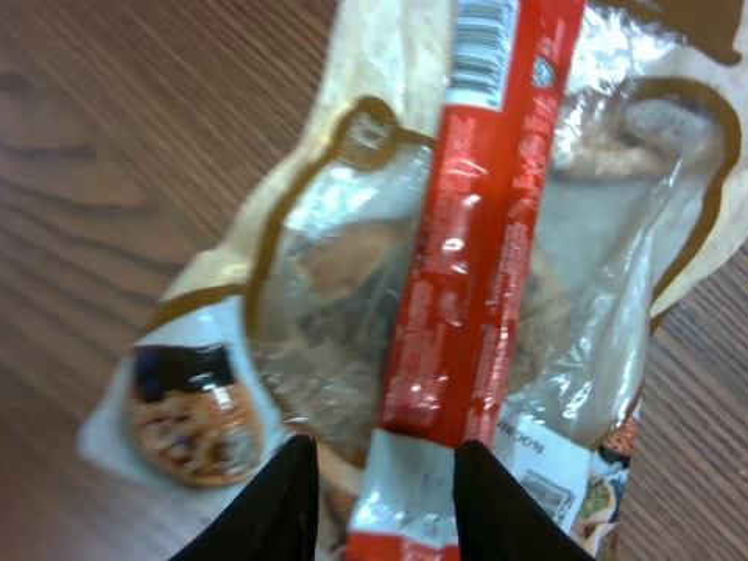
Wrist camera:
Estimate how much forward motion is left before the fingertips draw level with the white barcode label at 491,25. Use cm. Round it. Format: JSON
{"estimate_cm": 7}
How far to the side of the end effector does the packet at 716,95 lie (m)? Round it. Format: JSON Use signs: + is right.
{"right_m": 0.09}
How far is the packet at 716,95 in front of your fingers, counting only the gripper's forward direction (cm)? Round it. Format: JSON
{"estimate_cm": 7}
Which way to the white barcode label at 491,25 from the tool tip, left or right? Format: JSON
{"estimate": "right"}
